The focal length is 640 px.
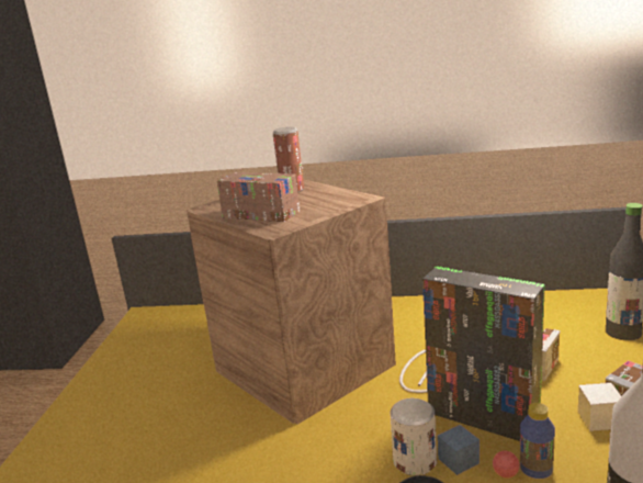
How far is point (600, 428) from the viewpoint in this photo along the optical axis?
113.6 cm

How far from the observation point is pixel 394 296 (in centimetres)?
171.2

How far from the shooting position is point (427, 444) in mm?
1055

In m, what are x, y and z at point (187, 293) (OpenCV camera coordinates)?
(-0.375, 0.146, 1.776)

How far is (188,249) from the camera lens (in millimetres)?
1725

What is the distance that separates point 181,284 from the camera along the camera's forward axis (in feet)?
5.798

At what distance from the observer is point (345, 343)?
1277 mm

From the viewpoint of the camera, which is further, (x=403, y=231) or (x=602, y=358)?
(x=403, y=231)

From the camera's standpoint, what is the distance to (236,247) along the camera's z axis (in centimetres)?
119.8

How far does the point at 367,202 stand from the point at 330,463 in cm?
49.0

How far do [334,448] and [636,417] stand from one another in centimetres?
54.9

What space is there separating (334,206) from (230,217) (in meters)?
0.201

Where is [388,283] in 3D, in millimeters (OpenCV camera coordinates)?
(140, 88, 1327)

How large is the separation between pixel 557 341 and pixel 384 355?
0.362 m

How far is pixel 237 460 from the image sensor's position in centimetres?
115.6

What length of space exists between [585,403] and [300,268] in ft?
1.868

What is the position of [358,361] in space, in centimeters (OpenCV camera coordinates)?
(7.6, 24.9, 131.5)

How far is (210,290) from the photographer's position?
4.401 feet

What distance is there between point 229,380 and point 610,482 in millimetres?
811
